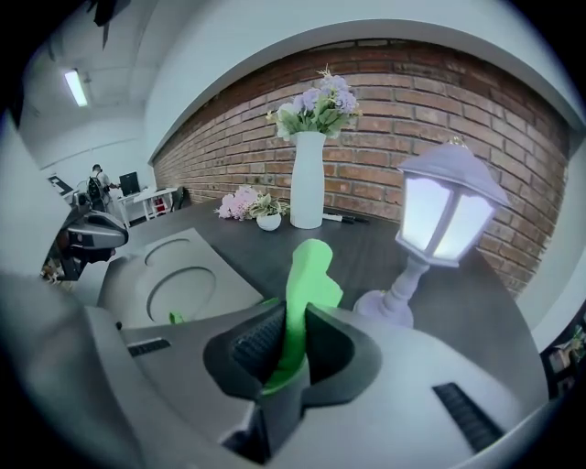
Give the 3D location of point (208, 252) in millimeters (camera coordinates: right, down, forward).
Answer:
(-119, 22, 173)

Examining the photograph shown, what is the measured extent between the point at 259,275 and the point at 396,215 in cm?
48.6

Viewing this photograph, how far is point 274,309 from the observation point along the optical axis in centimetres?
8.9

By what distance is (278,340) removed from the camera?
0.09 m

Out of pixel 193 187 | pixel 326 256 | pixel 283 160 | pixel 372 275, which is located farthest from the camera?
pixel 193 187

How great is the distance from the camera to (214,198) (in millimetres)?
1009

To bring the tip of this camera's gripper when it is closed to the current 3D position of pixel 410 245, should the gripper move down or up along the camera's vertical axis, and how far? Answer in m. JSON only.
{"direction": "up", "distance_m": 0.047}

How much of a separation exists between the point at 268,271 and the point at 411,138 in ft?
1.82

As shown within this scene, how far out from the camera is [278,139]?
0.55m

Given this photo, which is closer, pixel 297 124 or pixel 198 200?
pixel 297 124

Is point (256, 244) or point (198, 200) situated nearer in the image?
point (256, 244)

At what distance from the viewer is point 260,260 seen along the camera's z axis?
24.4cm

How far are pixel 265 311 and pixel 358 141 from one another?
547 millimetres

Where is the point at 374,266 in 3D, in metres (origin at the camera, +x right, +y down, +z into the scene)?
(0.144, 0.054, 0.230)

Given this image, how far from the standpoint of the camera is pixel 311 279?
0.11 m

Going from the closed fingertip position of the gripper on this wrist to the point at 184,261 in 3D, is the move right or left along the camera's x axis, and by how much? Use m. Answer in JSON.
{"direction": "left", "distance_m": 0.139}

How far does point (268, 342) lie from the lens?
8.0 cm

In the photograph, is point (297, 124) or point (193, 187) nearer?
point (297, 124)

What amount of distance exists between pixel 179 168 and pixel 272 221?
181.4 cm

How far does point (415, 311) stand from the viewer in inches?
5.48

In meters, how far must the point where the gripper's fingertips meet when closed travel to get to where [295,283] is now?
0.02

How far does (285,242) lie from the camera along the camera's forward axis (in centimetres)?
30.3

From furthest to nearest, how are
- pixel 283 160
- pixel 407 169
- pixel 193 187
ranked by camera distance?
pixel 193 187, pixel 283 160, pixel 407 169

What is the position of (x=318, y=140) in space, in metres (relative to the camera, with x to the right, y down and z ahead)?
(0.052, -0.216, 0.277)

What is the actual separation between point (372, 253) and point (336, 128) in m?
0.28

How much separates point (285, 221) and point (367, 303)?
1.047ft

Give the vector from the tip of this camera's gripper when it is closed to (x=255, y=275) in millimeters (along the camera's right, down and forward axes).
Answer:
(-55, 8, 104)
